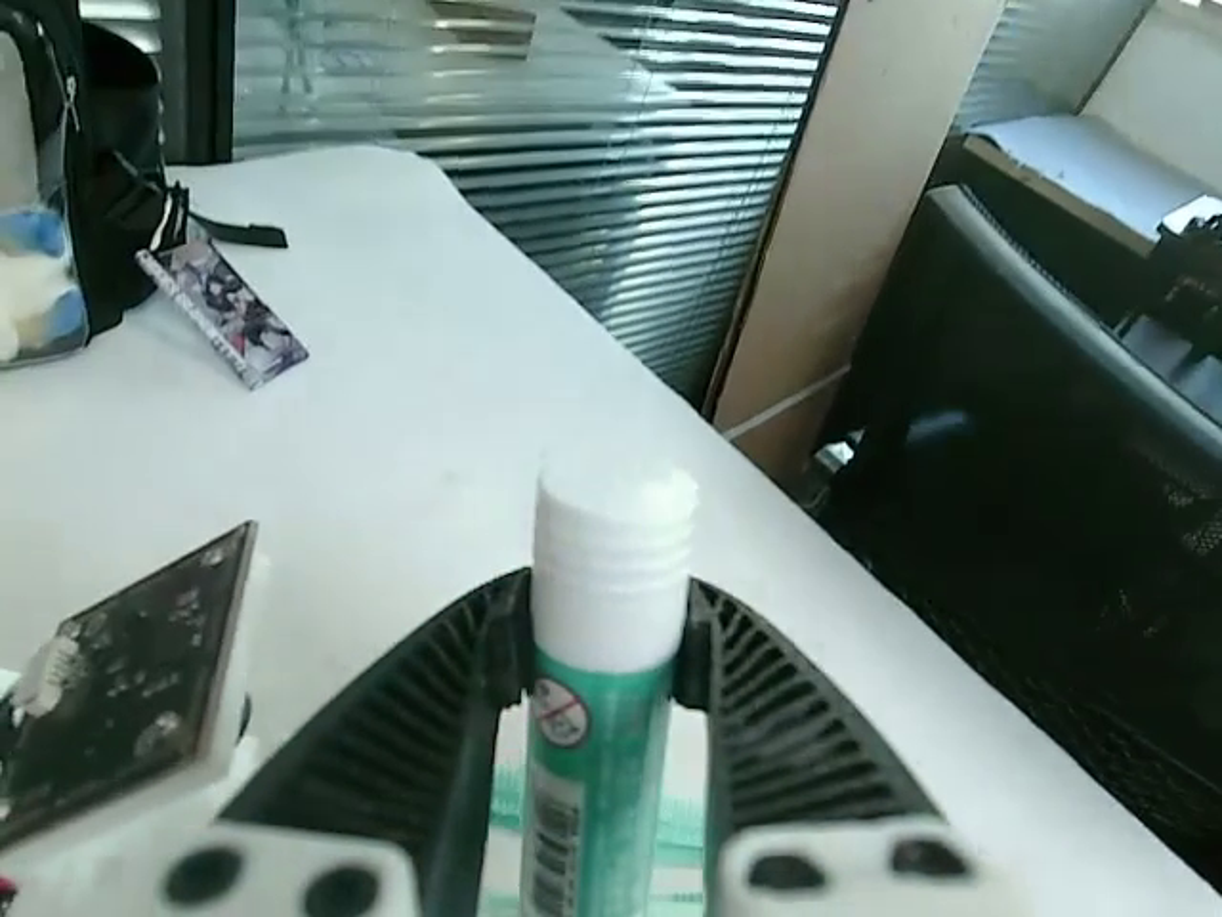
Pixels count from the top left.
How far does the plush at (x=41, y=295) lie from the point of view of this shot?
I'd estimate 44.5cm.
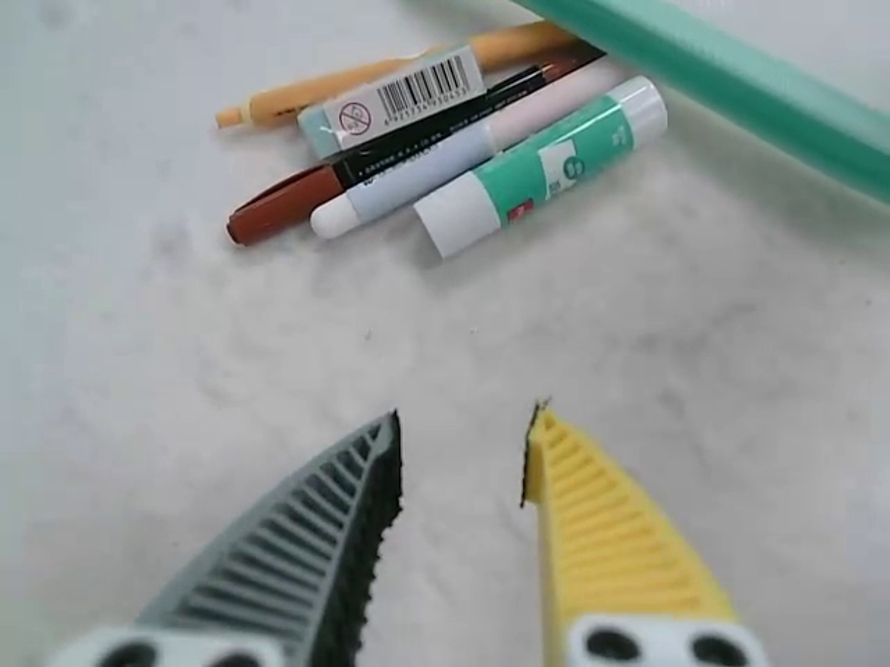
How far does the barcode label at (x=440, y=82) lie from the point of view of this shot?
I'd estimate 21.3cm.
